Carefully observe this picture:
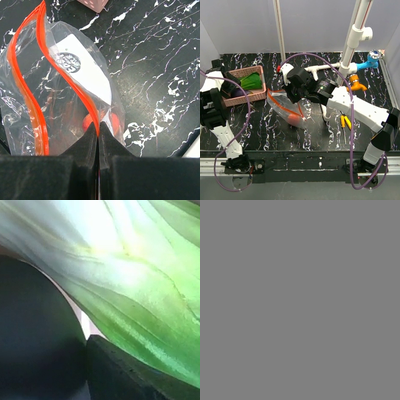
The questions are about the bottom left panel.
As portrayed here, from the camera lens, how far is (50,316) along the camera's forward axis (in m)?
0.135

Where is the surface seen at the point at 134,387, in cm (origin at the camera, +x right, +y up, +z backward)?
(0.8, -2.3, -10.1)

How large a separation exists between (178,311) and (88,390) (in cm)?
4.4

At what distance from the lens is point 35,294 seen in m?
0.134

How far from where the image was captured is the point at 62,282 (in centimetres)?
14.4

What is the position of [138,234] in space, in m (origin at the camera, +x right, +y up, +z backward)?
(0.012, 0.023, -0.135)

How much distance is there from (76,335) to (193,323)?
0.042 metres

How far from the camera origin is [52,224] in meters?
0.120

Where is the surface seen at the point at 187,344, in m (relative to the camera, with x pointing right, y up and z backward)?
(0.032, -0.017, -0.154)

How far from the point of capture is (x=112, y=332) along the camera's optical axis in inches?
6.25

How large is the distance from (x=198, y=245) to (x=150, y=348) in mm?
44

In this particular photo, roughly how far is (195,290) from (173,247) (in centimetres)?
1.8

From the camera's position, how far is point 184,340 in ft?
0.502

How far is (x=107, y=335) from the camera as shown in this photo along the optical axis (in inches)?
6.42

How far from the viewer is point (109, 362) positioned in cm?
12.2

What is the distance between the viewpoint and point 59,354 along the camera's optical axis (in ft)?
0.439
